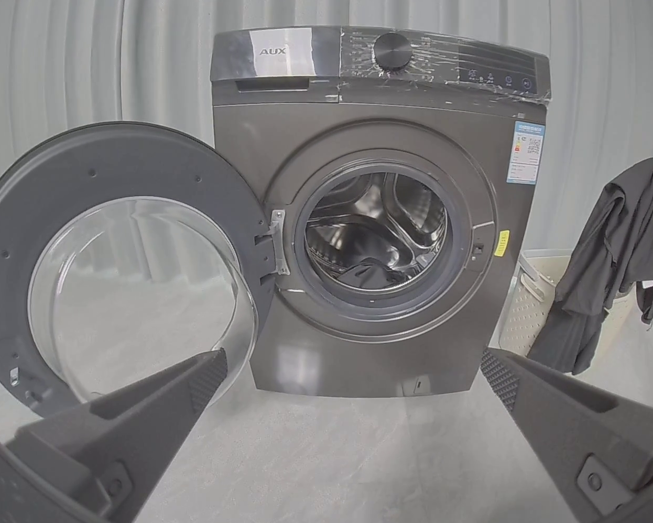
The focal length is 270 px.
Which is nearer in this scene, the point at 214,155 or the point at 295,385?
the point at 214,155

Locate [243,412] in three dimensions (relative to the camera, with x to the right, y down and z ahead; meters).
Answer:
(-0.225, 0.412, 0.692)

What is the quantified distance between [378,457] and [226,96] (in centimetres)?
81.8

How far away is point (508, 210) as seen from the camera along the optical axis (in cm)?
44.0

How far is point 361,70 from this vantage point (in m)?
0.34

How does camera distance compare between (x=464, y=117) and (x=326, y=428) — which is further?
(x=326, y=428)

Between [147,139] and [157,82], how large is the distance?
2.839ft

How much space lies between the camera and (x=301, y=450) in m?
0.61

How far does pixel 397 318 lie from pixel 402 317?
0.01 meters

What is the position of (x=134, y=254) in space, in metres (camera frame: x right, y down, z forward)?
(-0.888, -0.003, 1.126)

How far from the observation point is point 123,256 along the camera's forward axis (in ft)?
3.73

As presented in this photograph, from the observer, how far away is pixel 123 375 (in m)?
0.74

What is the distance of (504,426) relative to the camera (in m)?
0.60

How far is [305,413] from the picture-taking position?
69.9 centimetres

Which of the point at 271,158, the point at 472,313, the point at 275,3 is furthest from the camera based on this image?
the point at 275,3

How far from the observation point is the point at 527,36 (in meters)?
0.65

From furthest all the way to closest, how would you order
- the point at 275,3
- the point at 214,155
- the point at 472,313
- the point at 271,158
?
the point at 275,3
the point at 472,313
the point at 271,158
the point at 214,155

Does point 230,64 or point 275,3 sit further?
point 275,3

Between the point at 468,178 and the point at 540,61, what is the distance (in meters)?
0.26

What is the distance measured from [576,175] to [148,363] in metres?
1.85

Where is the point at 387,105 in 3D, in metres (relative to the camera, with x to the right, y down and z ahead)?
(0.094, -0.243, 0.372)

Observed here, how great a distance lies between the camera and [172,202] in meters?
0.32

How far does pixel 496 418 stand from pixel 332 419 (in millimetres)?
446
